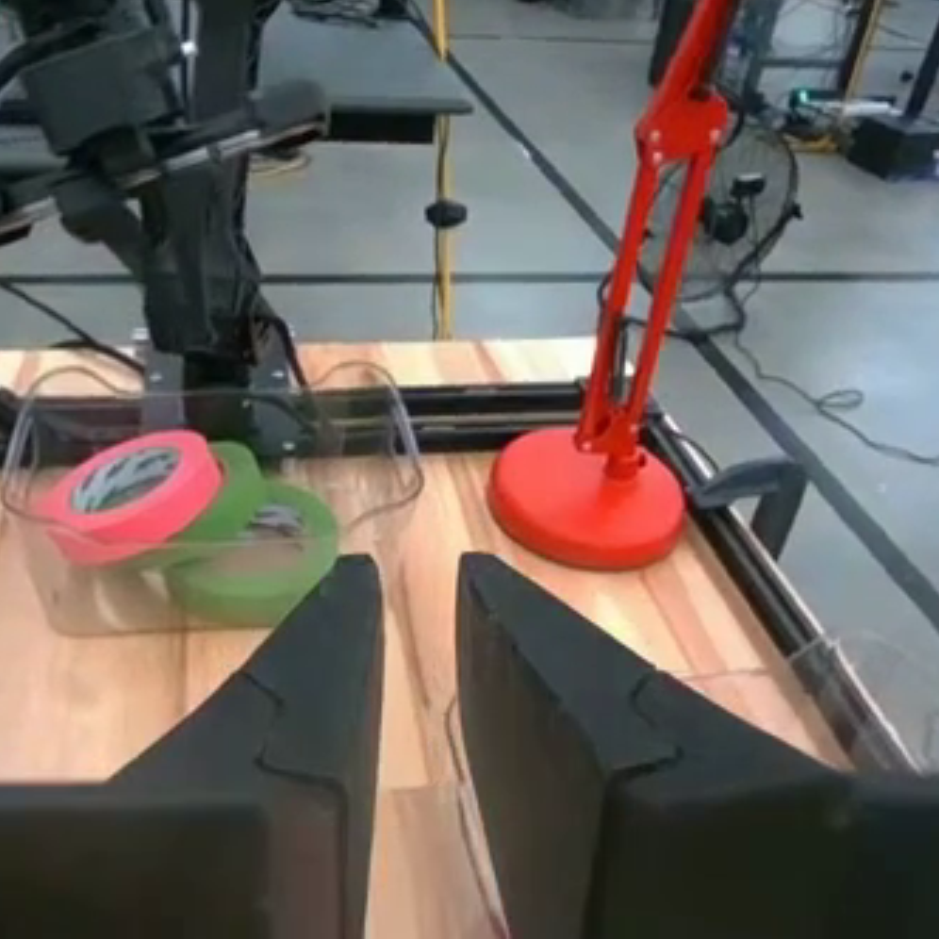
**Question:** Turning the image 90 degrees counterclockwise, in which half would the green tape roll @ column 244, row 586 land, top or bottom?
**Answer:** bottom

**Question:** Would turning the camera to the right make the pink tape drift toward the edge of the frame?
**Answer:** yes

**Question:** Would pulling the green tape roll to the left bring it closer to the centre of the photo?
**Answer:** no

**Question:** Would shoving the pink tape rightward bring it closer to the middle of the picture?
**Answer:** yes

